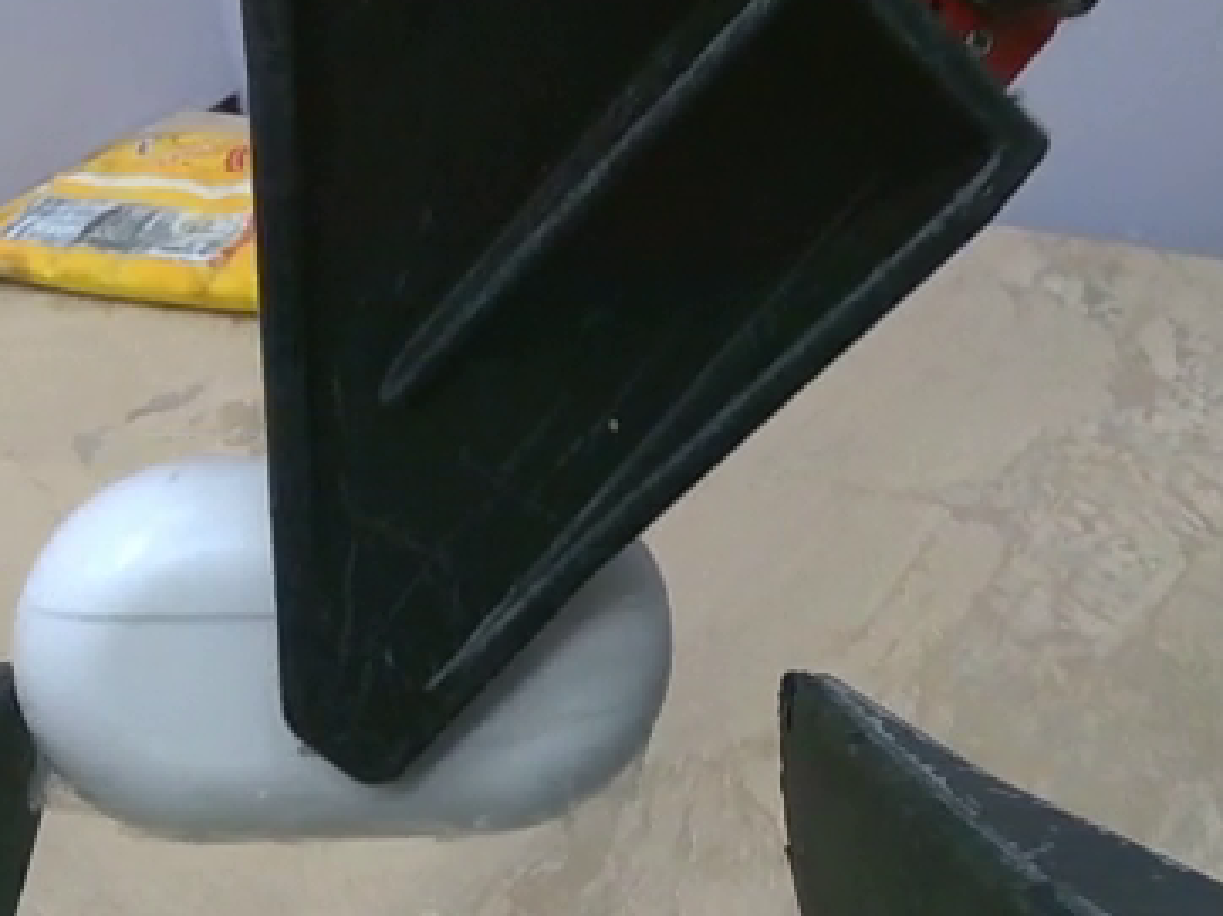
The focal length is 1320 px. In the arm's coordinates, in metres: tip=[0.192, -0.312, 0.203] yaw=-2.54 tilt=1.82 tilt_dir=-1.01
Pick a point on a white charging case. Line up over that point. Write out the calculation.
White charging case: pixel (146, 640)
Where the gripper would land: (408, 718)
Gap right in the image ≈ -0.021 m
Gap up in the image ≈ -0.012 m, ignoring height (the point only appears above the landing spot because of the viewpoint)
Image right, in the arm's axes = (cos(yaw), sin(yaw)) = (cos(-2.54), sin(-2.54)) = (-0.824, -0.566)
Image up, in the arm's axes = (-sin(yaw), cos(yaw)) = (0.566, -0.824)
Move = gap right × image right + gap up × image up = -0.021 × (-0.824, -0.566) + (-0.012) × (0.566, -0.824) = (0.011, 0.022) m
New position = tip + move = (0.192, -0.312) + (0.011, 0.022) = (0.203, -0.290) m
Distance to move = √(0.011² + 0.022²) = 0.025 m
Lined up already (within 0.02 m)? 0.025 ≥ 0.02, so no
